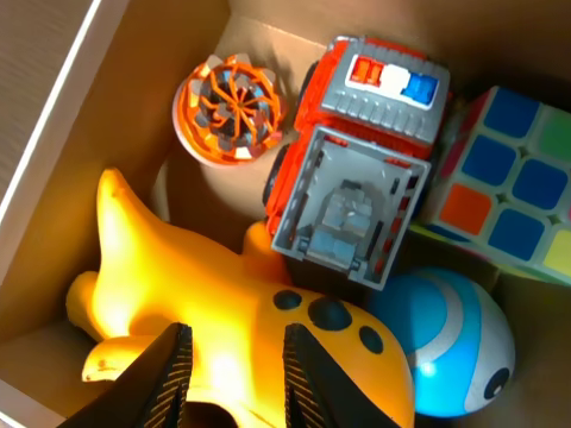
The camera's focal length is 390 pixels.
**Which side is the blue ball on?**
right

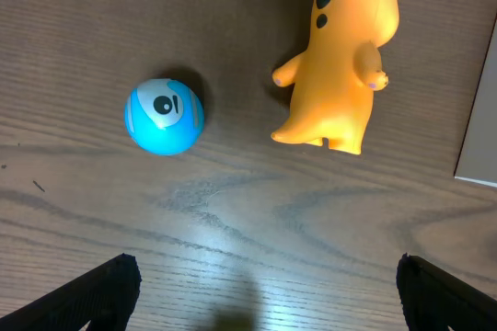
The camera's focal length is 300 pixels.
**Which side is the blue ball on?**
left

